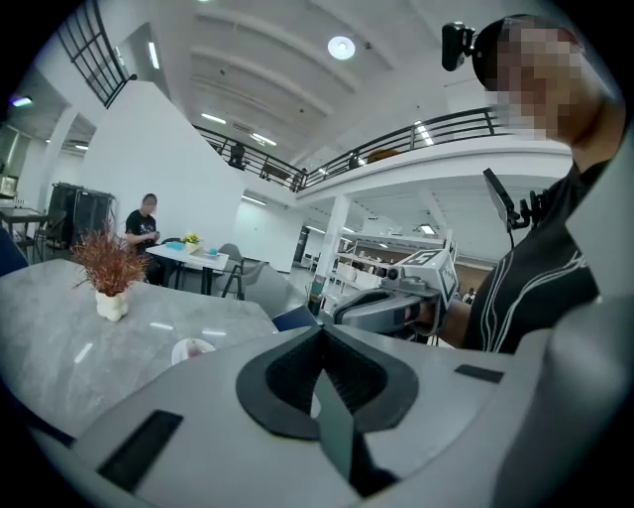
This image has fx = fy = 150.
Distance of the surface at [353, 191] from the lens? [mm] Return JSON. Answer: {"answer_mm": 2802}
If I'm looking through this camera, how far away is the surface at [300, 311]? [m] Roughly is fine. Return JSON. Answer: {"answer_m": 0.71}
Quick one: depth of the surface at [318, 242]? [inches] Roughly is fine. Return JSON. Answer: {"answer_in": 274}
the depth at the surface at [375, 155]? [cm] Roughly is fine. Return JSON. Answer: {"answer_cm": 287}
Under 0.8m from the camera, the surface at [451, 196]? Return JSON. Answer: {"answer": false}
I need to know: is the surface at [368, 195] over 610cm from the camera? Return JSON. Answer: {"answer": false}
